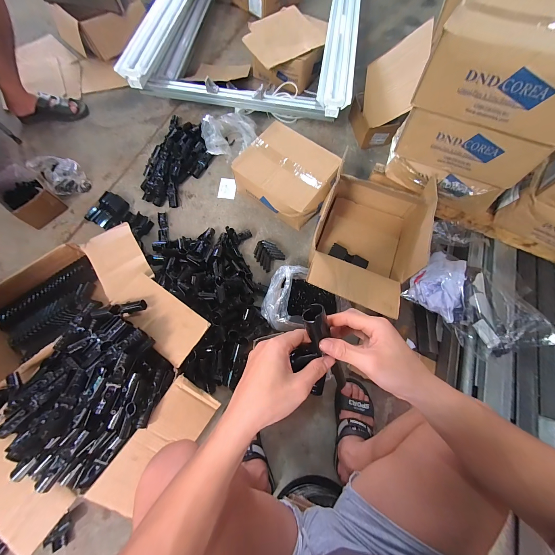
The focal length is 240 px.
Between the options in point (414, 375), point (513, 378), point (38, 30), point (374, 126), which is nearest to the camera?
point (414, 375)

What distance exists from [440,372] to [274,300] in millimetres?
563

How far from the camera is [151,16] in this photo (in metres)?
0.953

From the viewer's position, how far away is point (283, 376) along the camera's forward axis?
0.887ft

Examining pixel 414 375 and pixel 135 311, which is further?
pixel 135 311

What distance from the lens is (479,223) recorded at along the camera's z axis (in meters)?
0.786

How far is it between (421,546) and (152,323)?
0.672 meters

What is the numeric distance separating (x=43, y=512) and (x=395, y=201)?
125.8 centimetres

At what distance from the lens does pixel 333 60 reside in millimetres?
920

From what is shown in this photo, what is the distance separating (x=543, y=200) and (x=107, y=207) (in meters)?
1.356

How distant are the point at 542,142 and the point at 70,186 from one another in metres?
1.410

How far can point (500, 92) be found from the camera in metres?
0.463

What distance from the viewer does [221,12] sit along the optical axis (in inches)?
54.17

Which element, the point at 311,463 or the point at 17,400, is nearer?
the point at 17,400

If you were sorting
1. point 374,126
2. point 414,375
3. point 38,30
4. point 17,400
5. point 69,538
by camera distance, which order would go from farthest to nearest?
point 38,30 > point 374,126 > point 69,538 > point 17,400 > point 414,375

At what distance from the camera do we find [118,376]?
1.729 ft

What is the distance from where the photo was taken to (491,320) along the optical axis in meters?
0.679

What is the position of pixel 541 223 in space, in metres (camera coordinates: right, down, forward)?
(0.727, -0.148, 0.657)

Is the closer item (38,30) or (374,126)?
(374,126)

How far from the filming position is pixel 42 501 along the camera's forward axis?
1.662 ft

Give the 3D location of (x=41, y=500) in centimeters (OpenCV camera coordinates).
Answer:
(-50.0, 47.4, 50.6)

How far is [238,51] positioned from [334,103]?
2.712ft

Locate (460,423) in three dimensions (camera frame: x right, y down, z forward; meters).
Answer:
(0.194, 0.155, 0.252)
